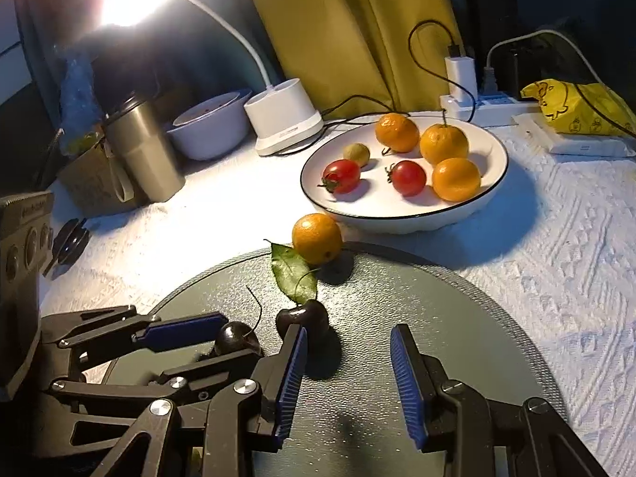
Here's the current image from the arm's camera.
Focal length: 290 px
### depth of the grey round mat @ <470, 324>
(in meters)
~0.142 m.

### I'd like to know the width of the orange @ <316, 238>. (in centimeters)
~3.2 cm.

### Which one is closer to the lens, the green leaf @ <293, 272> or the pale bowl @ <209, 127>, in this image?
The green leaf.

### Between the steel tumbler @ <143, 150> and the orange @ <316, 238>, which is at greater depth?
The steel tumbler.

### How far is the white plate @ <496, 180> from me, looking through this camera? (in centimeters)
~17.8 cm.

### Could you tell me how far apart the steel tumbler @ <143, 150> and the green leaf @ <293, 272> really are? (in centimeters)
~30.0 cm.

